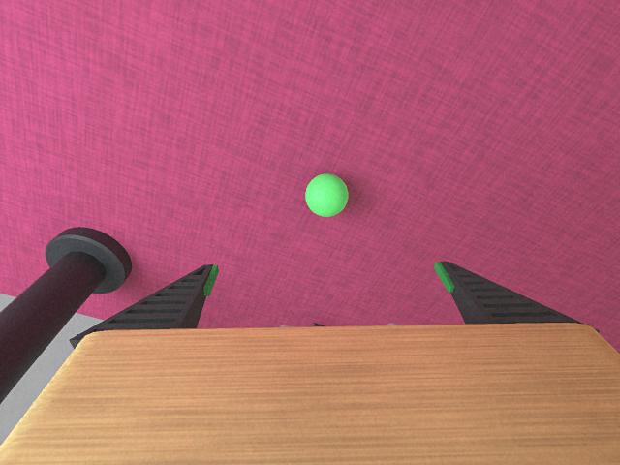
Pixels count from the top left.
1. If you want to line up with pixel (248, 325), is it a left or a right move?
Looks like left.
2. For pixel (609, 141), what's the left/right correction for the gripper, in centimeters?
It comes to 28.3 centimeters right.
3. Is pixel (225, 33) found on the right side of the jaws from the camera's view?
No.
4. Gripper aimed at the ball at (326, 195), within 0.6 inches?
No.
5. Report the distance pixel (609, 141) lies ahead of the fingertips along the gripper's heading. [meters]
Pixel (609, 141): 0.170 meters.
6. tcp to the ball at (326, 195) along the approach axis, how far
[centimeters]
Something like 14.0 centimeters.
